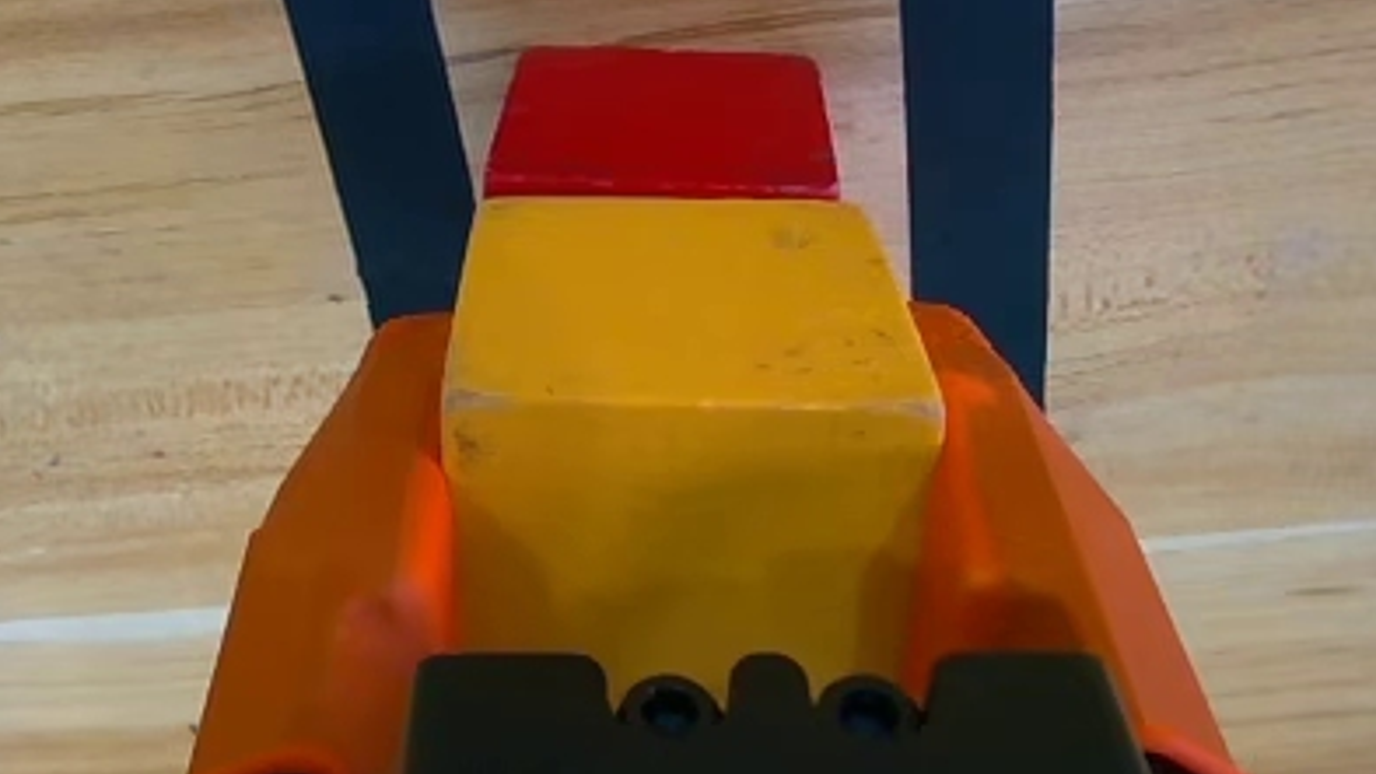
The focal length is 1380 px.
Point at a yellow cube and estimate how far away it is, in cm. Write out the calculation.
Pixel: (695, 415)
Opposite edges: (442, 443), (936, 451)
Size in pixels = sqrt((936 - 442)**2 + (451 - 443)**2) = 494 px
True size ~ 4.1 cm
Depth = focal length * true size / size in pixels = 1380 * 4.1 / 494 = 11.5 cm
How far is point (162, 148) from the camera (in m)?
0.199
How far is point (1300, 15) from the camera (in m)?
0.180
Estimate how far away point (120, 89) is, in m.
0.195
